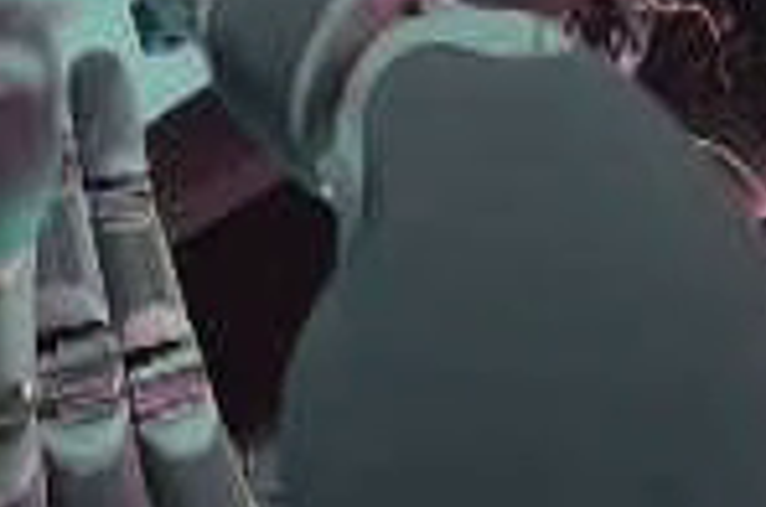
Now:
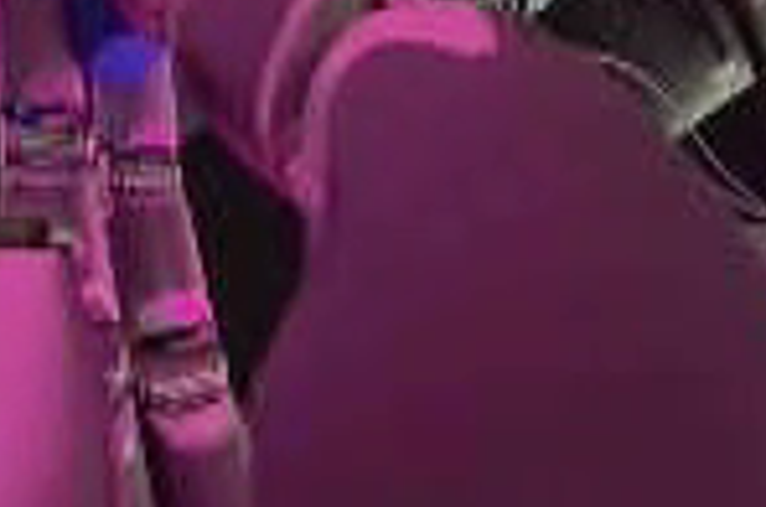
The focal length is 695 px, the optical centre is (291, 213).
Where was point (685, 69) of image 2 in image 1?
out of view
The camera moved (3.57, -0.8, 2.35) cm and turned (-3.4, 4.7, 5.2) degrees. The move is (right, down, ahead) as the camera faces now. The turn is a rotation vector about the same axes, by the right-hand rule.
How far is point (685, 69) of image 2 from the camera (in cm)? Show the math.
In image 1: out of view, so can't triangulate
Estimated depth: about 127.7 cm
